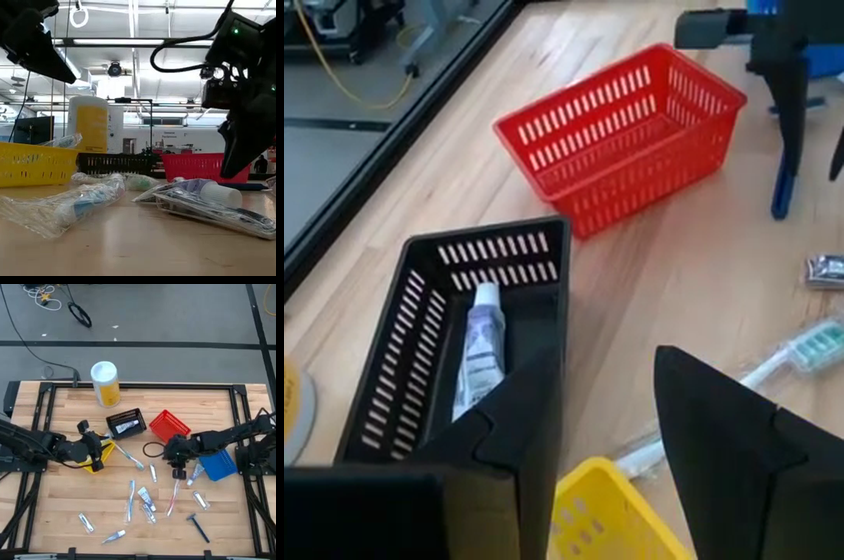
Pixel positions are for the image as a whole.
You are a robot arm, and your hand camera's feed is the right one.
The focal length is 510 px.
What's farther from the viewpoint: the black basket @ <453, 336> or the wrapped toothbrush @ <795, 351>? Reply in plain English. In this photo, of the black basket @ <453, 336> and the wrapped toothbrush @ <795, 351>, the more distant one is the black basket.
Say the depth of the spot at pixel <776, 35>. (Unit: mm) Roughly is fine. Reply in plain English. The camera is separated from the spot at pixel <776, 35> by 288 millimeters.
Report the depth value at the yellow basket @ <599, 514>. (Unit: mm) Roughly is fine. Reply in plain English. From where the picture was taken, the yellow basket @ <599, 514> is about 214 millimeters away.
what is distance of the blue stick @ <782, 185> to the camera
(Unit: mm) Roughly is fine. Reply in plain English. The estimated depth of the blue stick @ <782, 185> from the camera is 331 millimeters.
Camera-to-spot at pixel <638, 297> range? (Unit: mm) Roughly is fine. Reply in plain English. Measured from the camera, the spot at pixel <638, 297> is 322 millimeters away.
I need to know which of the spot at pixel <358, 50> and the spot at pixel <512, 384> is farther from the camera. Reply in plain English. Measured from the camera, the farther of the spot at pixel <358, 50> and the spot at pixel <512, 384> is the spot at pixel <358, 50>.
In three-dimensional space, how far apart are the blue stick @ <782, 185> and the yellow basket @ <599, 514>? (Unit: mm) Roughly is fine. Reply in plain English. The 3D distance between the blue stick @ <782, 185> and the yellow basket @ <599, 514> comes to 238 millimeters.
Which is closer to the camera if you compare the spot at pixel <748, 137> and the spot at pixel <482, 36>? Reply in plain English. Comparing the spot at pixel <748, 137> with the spot at pixel <482, 36>, the nearer to the camera is the spot at pixel <748, 137>.
